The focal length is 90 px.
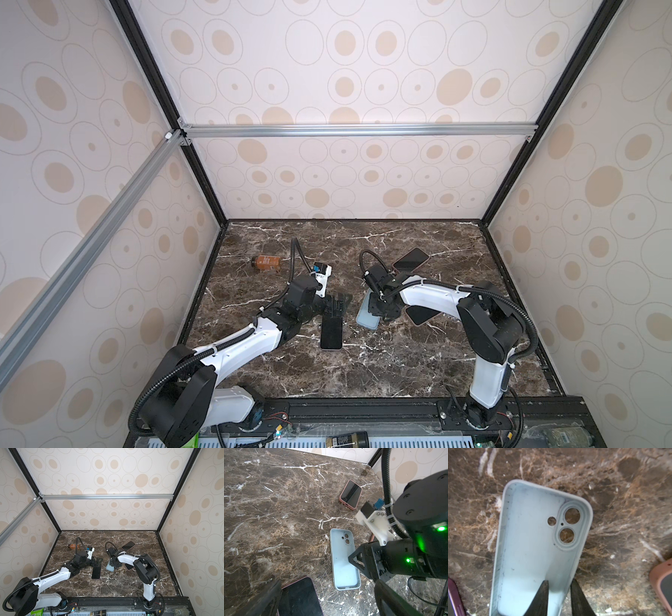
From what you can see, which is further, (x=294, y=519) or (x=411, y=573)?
(x=294, y=519)

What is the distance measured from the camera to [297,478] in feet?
1.009

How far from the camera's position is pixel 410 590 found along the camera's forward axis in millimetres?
330

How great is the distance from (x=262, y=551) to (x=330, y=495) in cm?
26.5

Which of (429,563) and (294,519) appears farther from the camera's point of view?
(294,519)

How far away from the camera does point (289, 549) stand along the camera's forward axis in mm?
206

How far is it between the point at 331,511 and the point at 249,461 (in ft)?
0.903

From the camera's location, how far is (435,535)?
88 mm

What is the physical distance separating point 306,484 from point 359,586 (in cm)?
33.0

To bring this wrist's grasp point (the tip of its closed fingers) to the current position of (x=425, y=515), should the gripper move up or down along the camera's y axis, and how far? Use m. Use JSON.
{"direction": "up", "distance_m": 0.064}

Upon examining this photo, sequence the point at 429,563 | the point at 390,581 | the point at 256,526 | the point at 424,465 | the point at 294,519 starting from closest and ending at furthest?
the point at 429,563, the point at 256,526, the point at 294,519, the point at 390,581, the point at 424,465

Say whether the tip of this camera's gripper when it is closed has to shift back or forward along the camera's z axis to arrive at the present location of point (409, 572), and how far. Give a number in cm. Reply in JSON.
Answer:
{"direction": "forward", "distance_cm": 5.7}

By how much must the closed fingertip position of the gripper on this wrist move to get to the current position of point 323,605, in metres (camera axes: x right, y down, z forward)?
(-0.018, 0.093, 0.102)

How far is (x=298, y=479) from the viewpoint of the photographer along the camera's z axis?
1.007 ft

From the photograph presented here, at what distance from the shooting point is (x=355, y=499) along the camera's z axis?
1.272 feet

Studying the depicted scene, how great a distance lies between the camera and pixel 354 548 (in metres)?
0.283

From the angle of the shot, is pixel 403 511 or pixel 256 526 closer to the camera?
pixel 403 511

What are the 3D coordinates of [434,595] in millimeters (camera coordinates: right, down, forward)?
(355, 216, 377)

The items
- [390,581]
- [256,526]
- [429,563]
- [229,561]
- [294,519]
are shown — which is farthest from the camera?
[390,581]

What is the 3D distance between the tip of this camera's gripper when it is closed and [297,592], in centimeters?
12.4

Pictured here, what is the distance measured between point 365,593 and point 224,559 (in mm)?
308

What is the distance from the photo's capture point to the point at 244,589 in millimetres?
147

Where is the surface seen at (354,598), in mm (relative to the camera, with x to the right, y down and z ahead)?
(44, 151, 232)

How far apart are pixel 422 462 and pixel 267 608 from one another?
30.80 inches

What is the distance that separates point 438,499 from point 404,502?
27 millimetres

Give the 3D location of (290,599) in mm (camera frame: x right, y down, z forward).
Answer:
(-86, 119, 170)

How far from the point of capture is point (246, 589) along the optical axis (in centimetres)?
14.7
